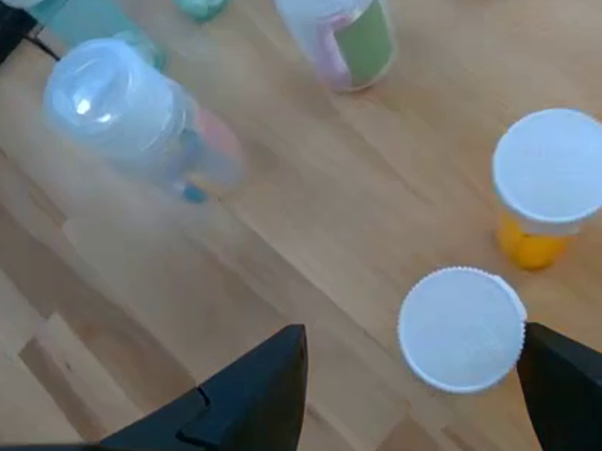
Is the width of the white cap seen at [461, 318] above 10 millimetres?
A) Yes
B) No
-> A)
